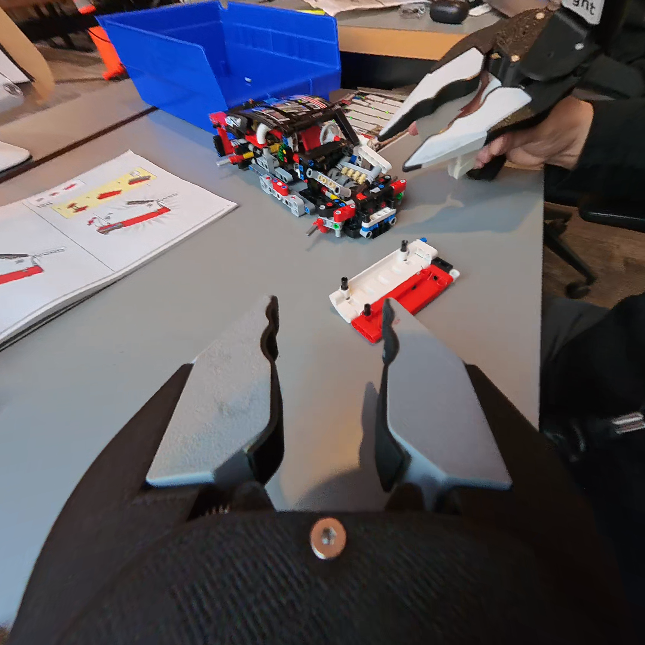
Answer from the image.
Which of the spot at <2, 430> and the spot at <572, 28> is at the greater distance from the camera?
The spot at <572, 28>.
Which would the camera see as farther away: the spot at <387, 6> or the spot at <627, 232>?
The spot at <627, 232>.
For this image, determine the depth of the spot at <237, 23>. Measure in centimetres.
53.6 centimeters.
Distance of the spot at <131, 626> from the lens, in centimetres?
4.1 centimeters.
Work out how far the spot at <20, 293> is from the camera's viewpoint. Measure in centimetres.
24.1 centimeters.
